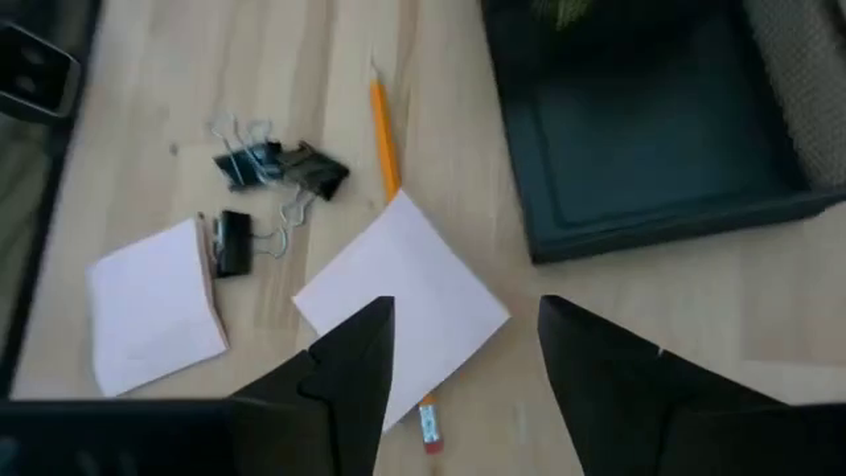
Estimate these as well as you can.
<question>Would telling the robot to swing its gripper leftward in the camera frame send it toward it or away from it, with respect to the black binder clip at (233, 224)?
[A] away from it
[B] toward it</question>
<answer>B</answer>
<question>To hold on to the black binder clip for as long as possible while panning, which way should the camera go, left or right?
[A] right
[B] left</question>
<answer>B</answer>
